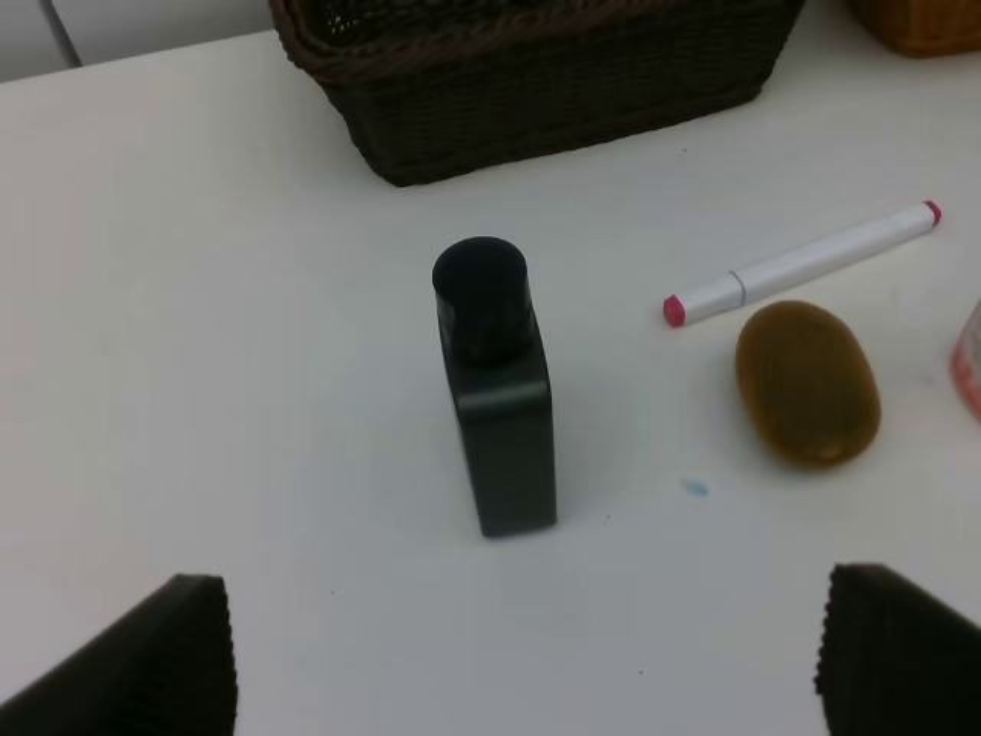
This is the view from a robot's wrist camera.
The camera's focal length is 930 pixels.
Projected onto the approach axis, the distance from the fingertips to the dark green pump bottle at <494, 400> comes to 0.188 m.
